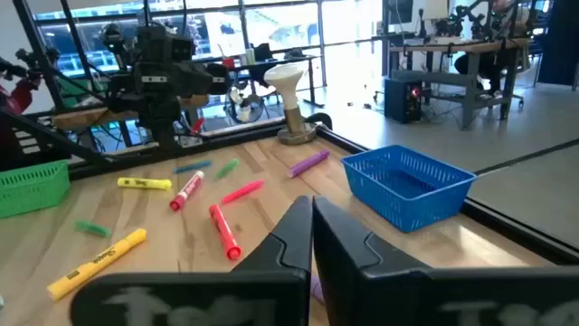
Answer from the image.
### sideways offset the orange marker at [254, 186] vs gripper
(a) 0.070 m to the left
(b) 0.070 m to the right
(a) 0.070 m to the left

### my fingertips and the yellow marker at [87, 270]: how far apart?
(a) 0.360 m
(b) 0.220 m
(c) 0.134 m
(a) 0.360 m

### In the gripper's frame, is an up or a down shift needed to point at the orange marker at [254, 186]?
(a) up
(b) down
(b) down

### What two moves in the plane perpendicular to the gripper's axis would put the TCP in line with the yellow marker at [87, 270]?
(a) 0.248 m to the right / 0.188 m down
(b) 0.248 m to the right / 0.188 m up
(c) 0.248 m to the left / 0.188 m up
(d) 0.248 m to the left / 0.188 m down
(d) 0.248 m to the left / 0.188 m down

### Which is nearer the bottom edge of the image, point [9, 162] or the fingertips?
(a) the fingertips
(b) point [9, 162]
(a) the fingertips

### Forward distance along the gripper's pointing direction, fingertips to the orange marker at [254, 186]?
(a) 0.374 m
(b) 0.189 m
(a) 0.374 m

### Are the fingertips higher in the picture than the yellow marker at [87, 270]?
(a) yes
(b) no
(a) yes

